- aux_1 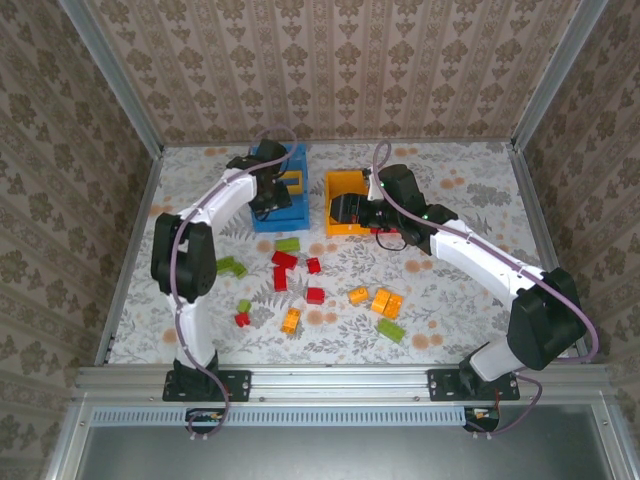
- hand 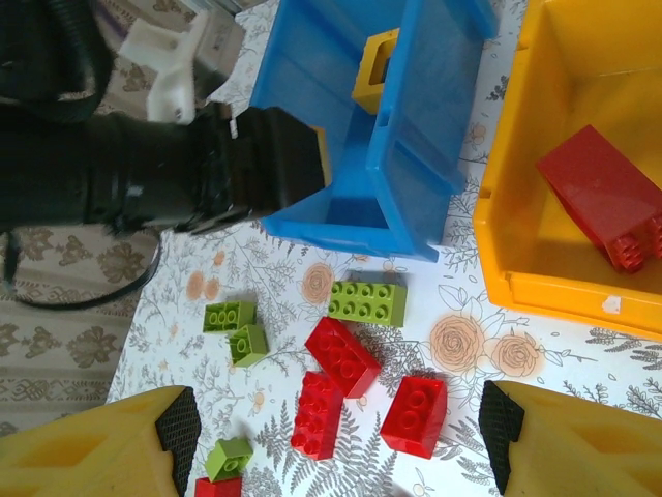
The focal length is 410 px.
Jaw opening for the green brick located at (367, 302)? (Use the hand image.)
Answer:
3.1 centimeters
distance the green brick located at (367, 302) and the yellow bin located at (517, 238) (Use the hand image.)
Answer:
12.5 centimeters
